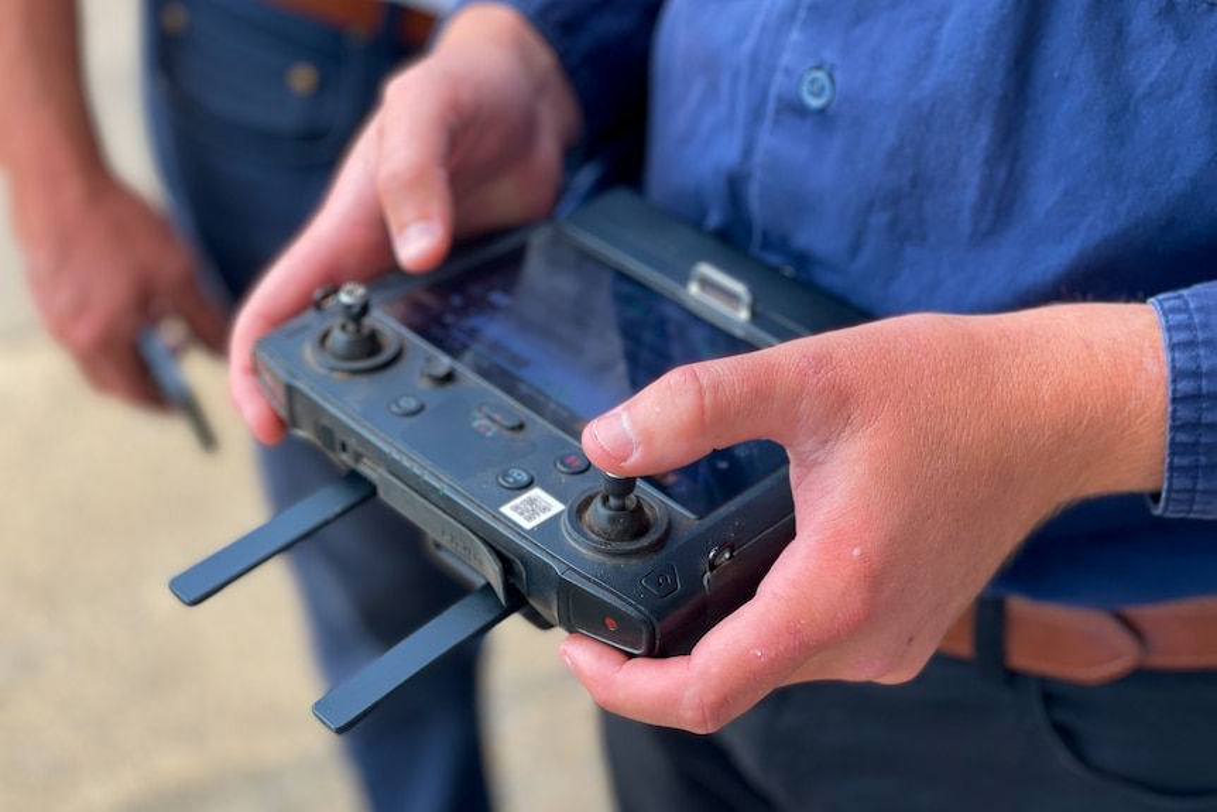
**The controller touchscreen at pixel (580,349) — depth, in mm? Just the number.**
507

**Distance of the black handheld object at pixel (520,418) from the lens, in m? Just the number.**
0.474

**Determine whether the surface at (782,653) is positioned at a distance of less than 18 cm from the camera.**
no

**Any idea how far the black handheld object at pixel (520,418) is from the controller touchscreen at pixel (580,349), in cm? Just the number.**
4.0

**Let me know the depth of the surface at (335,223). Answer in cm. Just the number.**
52.9

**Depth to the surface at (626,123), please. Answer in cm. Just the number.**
59.7

